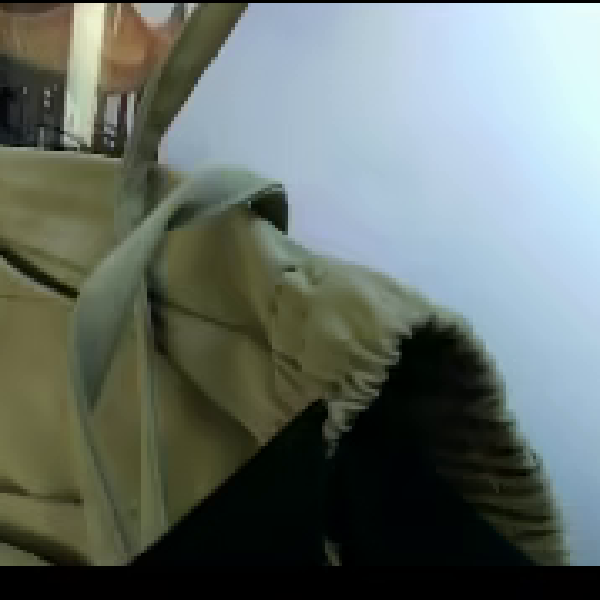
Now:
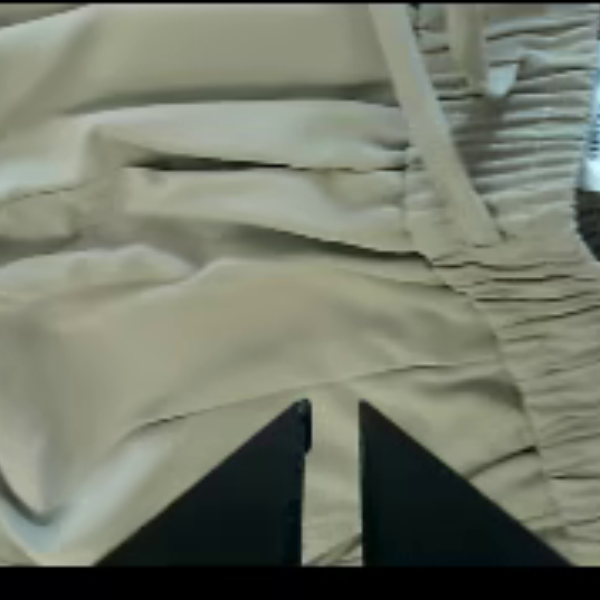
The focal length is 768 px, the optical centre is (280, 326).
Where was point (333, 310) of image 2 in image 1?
out of view
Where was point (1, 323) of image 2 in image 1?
out of view
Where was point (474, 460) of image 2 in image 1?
out of view
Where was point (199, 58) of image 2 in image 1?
out of view
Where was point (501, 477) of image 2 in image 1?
out of view
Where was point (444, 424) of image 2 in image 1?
out of view
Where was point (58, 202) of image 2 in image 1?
out of view
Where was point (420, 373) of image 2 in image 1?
out of view
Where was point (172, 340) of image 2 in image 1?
out of view
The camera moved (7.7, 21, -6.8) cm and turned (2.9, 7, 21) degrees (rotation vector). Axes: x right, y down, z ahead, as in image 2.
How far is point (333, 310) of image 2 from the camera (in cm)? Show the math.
Match in image 1: out of view, so can't triangulate
Depth by eye ≈ 28.3 cm
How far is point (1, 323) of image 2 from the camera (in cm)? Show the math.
Match in image 1: out of view, so can't triangulate
Depth by eye ≈ 34.3 cm
